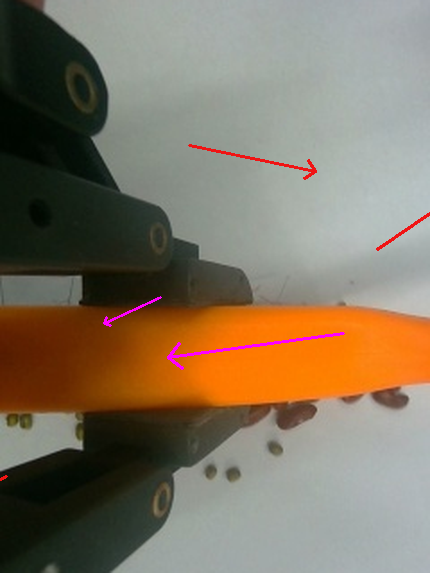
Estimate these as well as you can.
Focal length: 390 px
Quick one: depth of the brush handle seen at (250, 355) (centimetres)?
The brush handle seen at (250, 355) sits about 7.9 cm away.

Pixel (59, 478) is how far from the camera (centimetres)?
Pixel (59, 478) sits about 6.4 cm away.

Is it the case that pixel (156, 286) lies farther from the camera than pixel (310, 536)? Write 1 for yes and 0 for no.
0

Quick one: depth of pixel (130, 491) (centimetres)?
The depth is 6.1 cm.

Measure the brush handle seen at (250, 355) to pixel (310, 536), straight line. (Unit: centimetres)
About 12.1 cm, straight-line.

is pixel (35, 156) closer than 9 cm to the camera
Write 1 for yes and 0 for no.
1

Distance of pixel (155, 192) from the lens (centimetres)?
Approximately 15.4 cm.

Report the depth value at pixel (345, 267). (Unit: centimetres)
Close to 16.8 cm.

